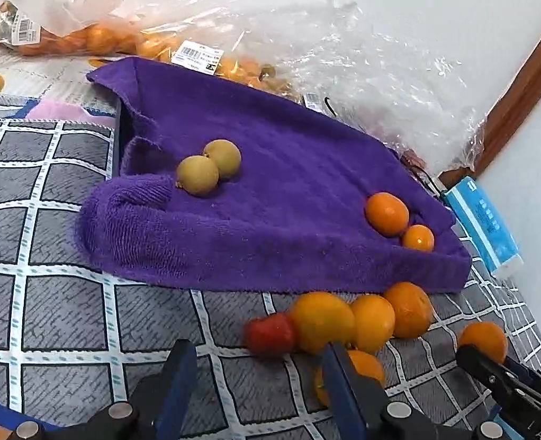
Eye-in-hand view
Question: How far does the spot at (247,104) lie from the point of view of this shot?
Options: 16.6 cm | 8.8 cm | 31.5 cm
Answer: 31.5 cm

Question: For the spot at (508,382) and the spot at (534,269), whose distance to the camera is larger?
Options: the spot at (534,269) | the spot at (508,382)
Answer: the spot at (534,269)

Question: The spot at (508,382) and the spot at (257,113): distance?
Options: 64.1 cm | 31.8 cm
Answer: 31.8 cm

Question: Work out how far the spot at (277,413) is from the camera's viewpoint.
Options: 12.2 cm | 6.0 cm
Answer: 12.2 cm

Question: How far is the spot at (257,113) from where the picture was taken?
Options: 51.8 cm | 83.0 cm | 32.4 cm
Answer: 32.4 cm

Question: Check if the spot at (87,106) is closer to camera than the spot at (119,2).
Options: Yes | No
Answer: Yes

Question: how far apart the spot at (277,413) and the spot at (534,269)
Options: 67.6 cm | 110.6 cm
Answer: 67.6 cm

